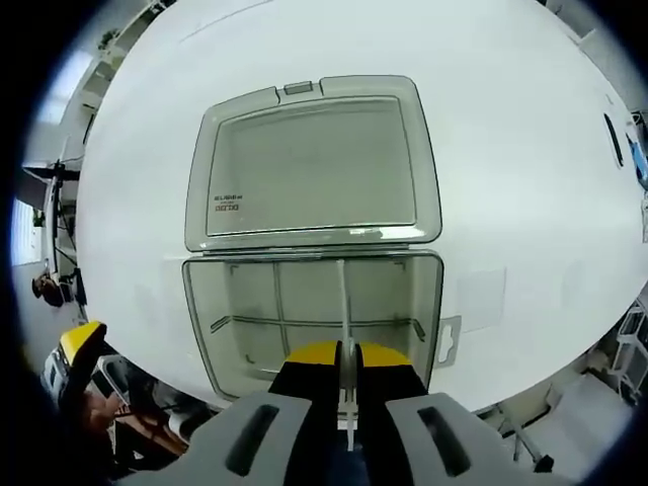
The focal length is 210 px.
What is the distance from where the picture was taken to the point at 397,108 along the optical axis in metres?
0.118

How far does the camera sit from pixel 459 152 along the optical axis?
0.140 metres

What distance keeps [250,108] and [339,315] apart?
0.564 feet

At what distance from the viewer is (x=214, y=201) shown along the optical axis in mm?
130

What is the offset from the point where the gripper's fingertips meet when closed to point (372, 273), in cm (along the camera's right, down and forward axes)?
(1.1, -3.5, 2.3)

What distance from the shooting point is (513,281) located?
142 millimetres

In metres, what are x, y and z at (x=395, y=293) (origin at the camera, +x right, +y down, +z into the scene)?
(0.040, 0.035, 0.151)

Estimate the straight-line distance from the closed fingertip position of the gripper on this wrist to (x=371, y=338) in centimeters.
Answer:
3.4

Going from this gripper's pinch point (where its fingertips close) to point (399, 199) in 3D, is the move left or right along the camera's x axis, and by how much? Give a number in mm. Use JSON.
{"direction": "right", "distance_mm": 23}

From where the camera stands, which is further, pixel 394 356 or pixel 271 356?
pixel 271 356

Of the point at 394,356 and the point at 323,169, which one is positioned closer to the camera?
the point at 394,356

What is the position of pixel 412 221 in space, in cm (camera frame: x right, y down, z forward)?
(4.2, -1.4, 11.9)

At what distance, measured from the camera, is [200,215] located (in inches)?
5.00

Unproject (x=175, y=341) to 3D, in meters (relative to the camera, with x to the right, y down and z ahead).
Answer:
(-0.195, 0.113, 0.176)

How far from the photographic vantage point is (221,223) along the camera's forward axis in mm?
130

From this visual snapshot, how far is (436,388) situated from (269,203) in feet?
0.699

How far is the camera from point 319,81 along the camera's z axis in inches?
4.57

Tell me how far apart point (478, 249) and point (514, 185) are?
0.236 ft

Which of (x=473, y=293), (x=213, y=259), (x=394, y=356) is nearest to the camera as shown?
(x=394, y=356)

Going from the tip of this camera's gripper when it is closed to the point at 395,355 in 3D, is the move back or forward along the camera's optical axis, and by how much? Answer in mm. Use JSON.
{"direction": "back", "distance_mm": 40}

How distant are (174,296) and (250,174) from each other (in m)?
0.158

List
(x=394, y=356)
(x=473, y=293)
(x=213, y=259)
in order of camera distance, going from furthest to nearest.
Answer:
(x=473, y=293) > (x=213, y=259) > (x=394, y=356)

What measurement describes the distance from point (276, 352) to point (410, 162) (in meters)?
0.179

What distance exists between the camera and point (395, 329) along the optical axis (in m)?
0.153

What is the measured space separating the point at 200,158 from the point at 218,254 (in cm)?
7.7

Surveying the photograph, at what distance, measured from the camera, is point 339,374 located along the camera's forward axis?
3.07 inches

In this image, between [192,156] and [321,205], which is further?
[192,156]
